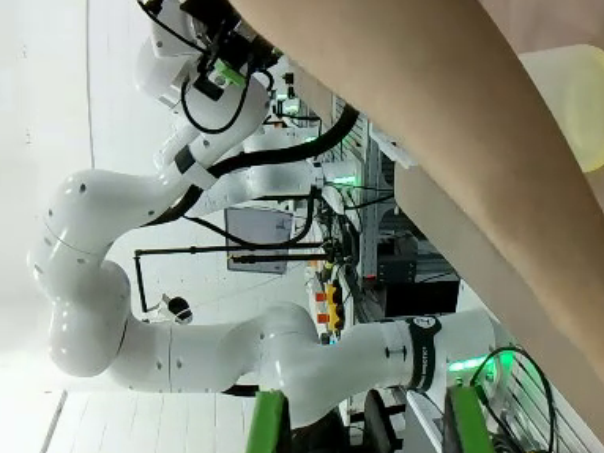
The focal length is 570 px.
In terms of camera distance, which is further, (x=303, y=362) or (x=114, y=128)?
(x=114, y=128)

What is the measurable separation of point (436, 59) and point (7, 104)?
4927 millimetres

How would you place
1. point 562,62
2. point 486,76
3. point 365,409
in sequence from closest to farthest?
point 486,76
point 562,62
point 365,409

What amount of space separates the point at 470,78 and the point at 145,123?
15.517ft

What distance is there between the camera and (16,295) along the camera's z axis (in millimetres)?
4722

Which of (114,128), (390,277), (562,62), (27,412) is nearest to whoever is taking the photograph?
(562,62)

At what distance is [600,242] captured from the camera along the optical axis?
0.215 metres

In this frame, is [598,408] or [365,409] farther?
[365,409]

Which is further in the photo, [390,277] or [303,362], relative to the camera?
[390,277]

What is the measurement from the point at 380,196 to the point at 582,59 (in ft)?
5.098

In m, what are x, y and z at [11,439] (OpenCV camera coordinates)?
(-1.838, 1.279, 3.074)

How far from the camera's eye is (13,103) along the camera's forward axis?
4.340 meters

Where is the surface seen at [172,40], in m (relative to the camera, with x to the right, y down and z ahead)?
(-0.138, -0.197, 0.574)

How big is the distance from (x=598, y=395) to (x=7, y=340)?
14.965 feet

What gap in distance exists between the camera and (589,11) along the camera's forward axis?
41.7 cm

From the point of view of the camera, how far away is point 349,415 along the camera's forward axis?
121.01 inches

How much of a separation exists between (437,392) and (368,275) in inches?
48.62

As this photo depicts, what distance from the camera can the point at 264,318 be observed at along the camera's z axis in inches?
37.49

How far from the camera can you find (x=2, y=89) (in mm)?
4289

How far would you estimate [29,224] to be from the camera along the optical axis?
15.149 ft

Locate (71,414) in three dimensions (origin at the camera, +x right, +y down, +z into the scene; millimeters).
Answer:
(-1505, 1176, 3342)

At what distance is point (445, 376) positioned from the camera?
2.902ft

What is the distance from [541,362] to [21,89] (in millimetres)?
4800
